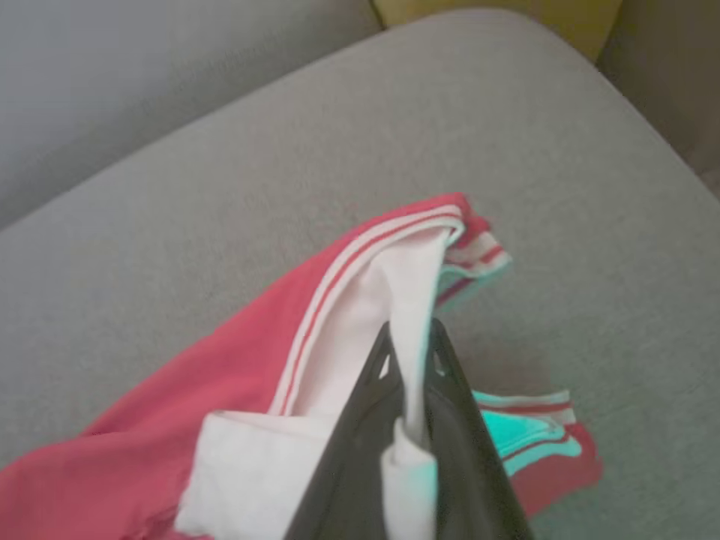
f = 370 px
The distance from the camera to the spot at (555, 135) is 22.3 cm.
Given the spot at (496, 154) and the spot at (633, 437), the farther one from the lens is the spot at (496, 154).
Out of the spot at (91, 297) and the spot at (640, 259), closest to the camera is the spot at (640, 259).
From where the picture was taken, the spot at (469, 316) is about 19.1 cm away.
The spot at (599, 431) has a depth from the camera of 15.5 cm.
